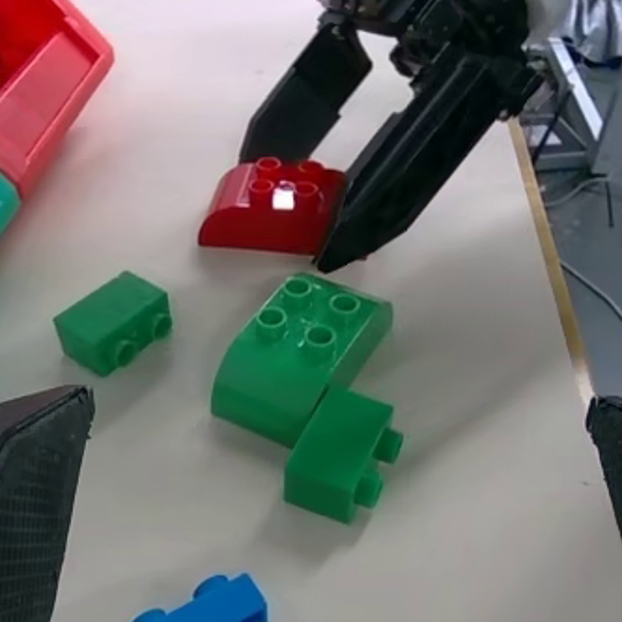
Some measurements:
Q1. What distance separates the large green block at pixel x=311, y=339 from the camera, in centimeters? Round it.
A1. Roughly 22cm

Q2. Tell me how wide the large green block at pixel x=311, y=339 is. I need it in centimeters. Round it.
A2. Roughly 3cm

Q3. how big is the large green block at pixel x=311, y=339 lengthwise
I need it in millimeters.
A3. Roughly 54mm

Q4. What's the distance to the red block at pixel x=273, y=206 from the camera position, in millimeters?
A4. Roughly 256mm

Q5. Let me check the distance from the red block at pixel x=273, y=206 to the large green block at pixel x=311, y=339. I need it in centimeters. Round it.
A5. Roughly 6cm

